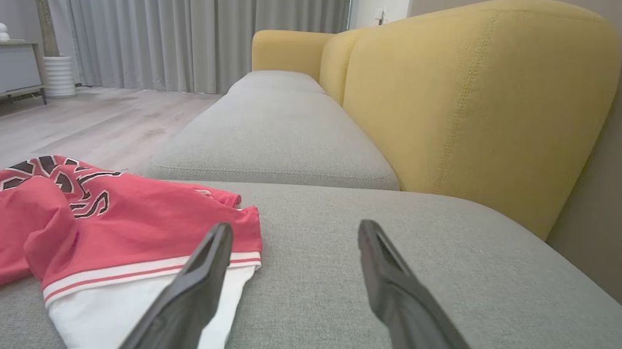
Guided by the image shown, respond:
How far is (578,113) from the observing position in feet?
1.899

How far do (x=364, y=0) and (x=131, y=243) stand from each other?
3.029 m

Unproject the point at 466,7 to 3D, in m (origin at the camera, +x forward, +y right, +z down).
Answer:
(0.664, 0.308, -0.330)

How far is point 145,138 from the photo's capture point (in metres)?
1.893

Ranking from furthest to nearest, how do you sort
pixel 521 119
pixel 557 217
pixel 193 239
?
pixel 557 217 → pixel 521 119 → pixel 193 239

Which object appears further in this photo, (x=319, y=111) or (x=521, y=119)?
(x=319, y=111)

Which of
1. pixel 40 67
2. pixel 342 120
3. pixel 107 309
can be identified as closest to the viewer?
pixel 107 309

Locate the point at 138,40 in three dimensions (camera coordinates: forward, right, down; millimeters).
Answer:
(3417, -1896, -1477)

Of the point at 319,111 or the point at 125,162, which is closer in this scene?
the point at 319,111

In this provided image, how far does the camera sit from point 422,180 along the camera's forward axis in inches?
26.18

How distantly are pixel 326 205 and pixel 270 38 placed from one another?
2.663 metres

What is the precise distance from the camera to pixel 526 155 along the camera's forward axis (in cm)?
60.4

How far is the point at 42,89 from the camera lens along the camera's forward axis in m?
2.531

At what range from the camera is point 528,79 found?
1.830ft

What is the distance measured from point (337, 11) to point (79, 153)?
9.650 feet

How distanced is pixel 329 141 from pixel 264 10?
319.8cm

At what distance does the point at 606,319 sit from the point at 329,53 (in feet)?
7.302

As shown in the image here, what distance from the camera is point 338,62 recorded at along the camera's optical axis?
5.997ft

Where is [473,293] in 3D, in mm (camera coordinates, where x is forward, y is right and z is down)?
(282, 148, 109)

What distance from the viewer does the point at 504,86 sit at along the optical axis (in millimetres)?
562

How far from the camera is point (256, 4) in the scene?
3429 millimetres

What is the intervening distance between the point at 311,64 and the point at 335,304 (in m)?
2.749

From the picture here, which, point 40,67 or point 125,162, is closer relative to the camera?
point 125,162
